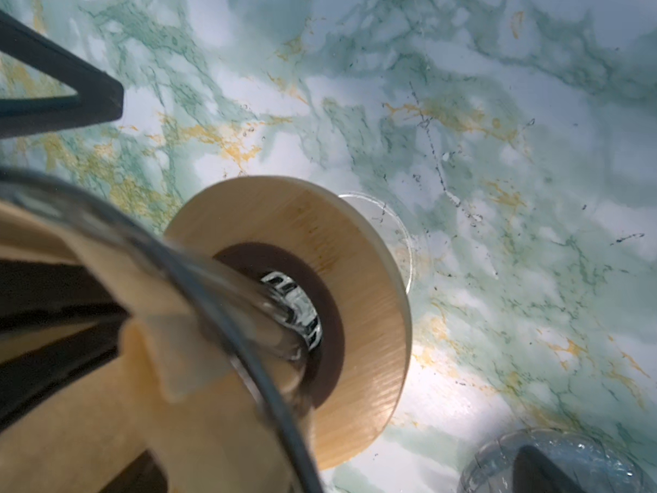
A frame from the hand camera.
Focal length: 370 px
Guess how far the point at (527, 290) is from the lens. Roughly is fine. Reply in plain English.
In this image, the depth of the point at (527, 290) is roughly 0.20 m.
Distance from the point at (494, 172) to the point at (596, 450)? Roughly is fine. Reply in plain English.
As the crow flies, the point at (596, 450) to the point at (494, 172) is 0.15 m.
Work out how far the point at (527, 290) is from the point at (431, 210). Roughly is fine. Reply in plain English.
The direct distance between the point at (527, 290) and the point at (431, 210) works out to 0.07 m.
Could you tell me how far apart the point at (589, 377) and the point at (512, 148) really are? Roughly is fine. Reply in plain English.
Going straight from the point at (589, 377) to the point at (512, 148) covers 0.13 m.
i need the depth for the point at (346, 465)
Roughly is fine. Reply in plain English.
The camera is separated from the point at (346, 465) by 0.27 m.
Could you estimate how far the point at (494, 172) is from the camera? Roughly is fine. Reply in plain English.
Along the camera's viewing axis, the point at (494, 172) is 0.20 m out.
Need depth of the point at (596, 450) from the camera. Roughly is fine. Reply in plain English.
The point at (596, 450) is at a depth of 0.18 m.
